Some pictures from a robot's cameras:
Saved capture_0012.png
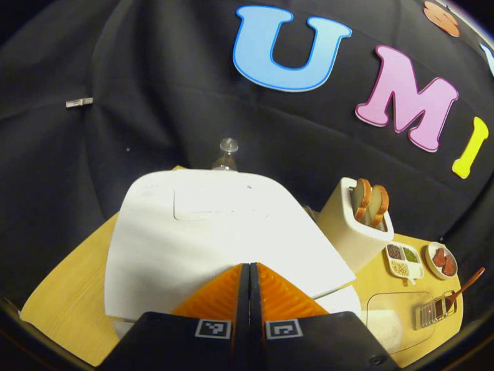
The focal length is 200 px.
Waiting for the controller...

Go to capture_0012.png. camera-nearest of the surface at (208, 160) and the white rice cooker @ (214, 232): The white rice cooker @ (214, 232).
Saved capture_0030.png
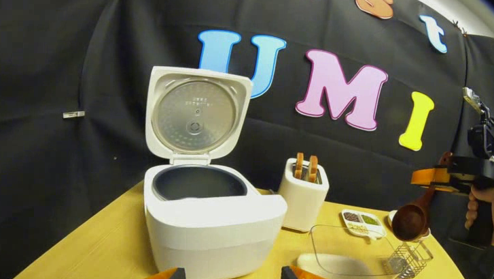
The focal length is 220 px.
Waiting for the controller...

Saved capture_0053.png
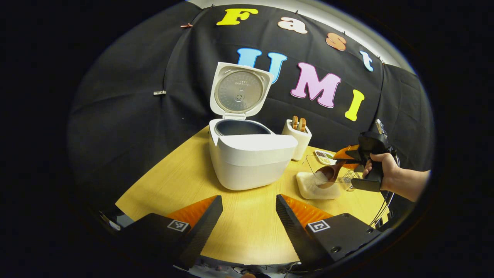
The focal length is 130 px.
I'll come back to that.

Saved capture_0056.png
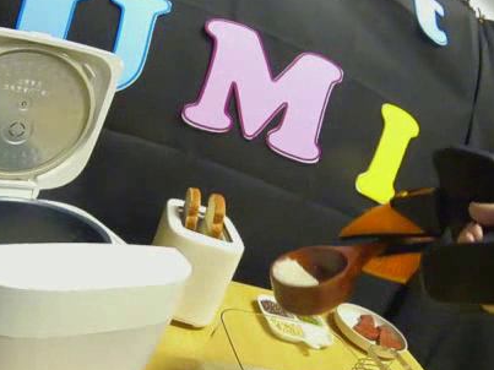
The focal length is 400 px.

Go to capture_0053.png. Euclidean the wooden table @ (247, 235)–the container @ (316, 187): 11.9in.
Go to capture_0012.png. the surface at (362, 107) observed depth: 17.5in.
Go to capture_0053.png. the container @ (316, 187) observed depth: 14.6in.
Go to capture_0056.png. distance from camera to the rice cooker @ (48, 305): 9.3in.
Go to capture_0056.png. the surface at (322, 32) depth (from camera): 36.3in.
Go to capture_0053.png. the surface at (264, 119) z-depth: 31.5in.
